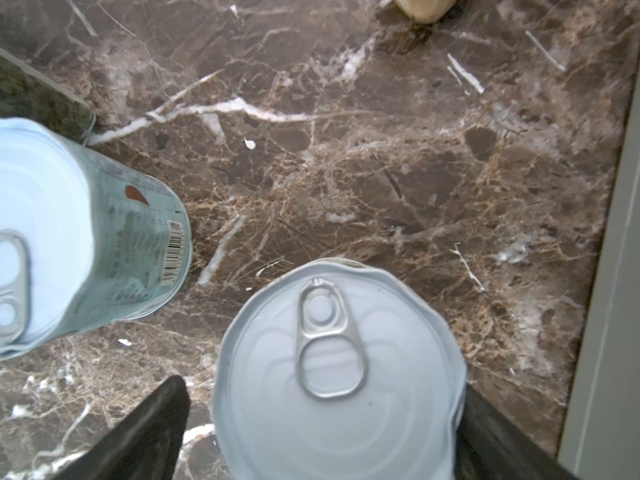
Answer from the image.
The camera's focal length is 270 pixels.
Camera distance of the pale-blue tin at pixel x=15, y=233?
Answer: 8.4 cm
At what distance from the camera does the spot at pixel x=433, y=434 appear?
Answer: 7.7 cm
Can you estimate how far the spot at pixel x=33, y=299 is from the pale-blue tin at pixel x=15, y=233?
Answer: 2.1 cm
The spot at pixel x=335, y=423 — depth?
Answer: 7.5 cm
